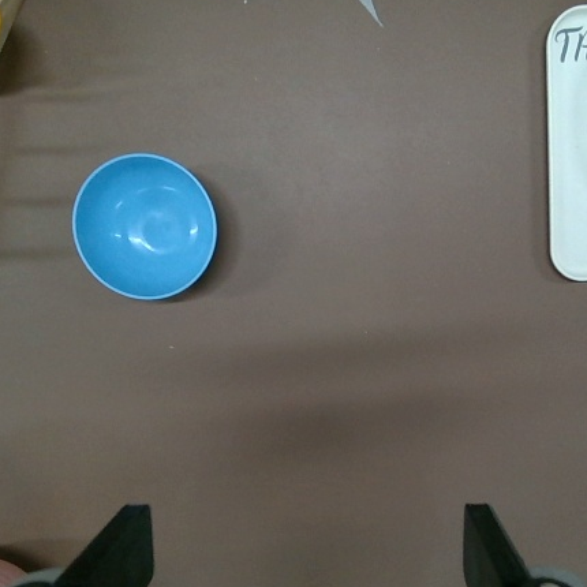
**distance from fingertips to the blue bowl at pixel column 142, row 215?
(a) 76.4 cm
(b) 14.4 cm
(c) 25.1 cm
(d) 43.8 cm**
d

